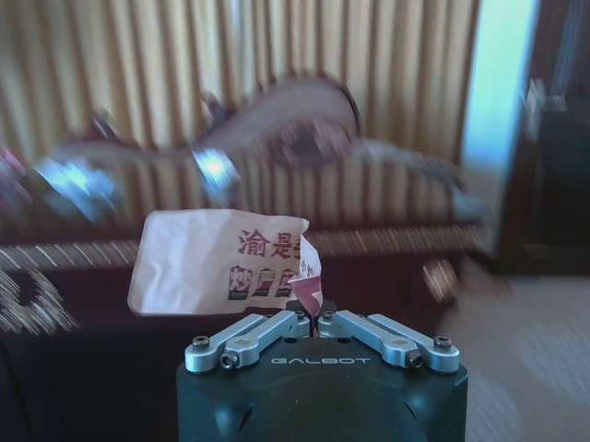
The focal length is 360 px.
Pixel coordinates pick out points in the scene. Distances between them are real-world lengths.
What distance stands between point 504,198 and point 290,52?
1610 millimetres

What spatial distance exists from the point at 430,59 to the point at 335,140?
4.306ft

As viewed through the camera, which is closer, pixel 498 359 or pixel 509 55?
pixel 498 359

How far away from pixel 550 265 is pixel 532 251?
0.425ft

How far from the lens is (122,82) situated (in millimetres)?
2330

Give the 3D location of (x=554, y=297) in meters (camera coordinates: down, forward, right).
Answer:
(0.381, 1.810, 1.331)

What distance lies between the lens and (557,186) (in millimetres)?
1798

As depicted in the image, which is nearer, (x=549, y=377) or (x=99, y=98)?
(x=549, y=377)

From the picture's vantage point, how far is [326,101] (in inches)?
76.14

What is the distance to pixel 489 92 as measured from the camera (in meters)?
1.996

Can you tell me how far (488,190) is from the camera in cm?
203.3

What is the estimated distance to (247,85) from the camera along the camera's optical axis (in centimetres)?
240.4

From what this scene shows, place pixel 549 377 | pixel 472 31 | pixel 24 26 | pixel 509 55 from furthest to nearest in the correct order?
pixel 472 31 > pixel 24 26 > pixel 509 55 > pixel 549 377

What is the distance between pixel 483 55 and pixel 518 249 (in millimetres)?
1110

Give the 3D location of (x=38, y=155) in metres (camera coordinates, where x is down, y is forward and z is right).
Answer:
(-0.461, 2.428, -1.723)

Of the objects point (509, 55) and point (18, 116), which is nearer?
point (509, 55)

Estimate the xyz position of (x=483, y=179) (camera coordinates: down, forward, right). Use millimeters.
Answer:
(-255, 2084, 1115)

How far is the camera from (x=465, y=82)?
2.536 meters

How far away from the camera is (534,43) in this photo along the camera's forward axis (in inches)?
64.60

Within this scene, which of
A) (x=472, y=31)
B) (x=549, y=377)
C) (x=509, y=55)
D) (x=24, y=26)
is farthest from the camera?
(x=472, y=31)

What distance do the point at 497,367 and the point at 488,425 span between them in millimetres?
299

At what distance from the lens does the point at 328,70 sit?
247.2cm

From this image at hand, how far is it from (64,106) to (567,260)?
3.153m
